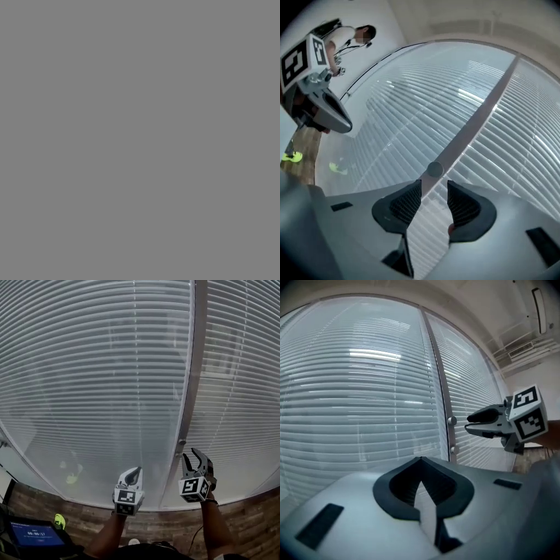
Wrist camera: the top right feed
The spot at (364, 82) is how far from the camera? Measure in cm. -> Roughly 69.6 cm
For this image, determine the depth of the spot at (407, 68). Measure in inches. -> Roughly 18.4 in
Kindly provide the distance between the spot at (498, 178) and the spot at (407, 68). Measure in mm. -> Roughly 729 mm
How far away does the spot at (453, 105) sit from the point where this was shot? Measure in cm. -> Roughly 23.0 cm
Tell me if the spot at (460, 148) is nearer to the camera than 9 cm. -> No
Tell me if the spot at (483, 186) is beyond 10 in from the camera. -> No
